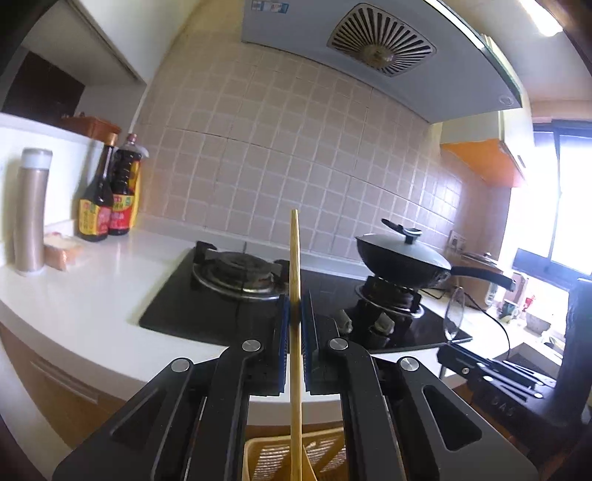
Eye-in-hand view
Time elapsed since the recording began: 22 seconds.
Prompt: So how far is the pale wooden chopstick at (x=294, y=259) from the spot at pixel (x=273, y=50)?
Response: 87 cm

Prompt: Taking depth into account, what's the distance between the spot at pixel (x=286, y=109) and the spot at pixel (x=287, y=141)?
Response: 12 cm

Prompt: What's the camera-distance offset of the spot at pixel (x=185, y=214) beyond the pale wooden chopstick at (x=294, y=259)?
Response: 55 cm

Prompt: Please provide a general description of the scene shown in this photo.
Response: The photo shows a kitchen with a black gas stovetop set into a white counter, beneath a grey range hood and in front of a tiled wall. Dark bottles stand on the left, a lidded black pan rests on the stove, and a bright window is visible on the right. A black gripper holding a slender, pale stick occupies the foreground.

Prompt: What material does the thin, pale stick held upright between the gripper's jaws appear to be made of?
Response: The stick appears to be made of wood.

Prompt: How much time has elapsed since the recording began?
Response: 22 seconds

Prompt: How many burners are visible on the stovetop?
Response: Two burners

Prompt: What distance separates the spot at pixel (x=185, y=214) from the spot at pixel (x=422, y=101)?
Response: 103 cm

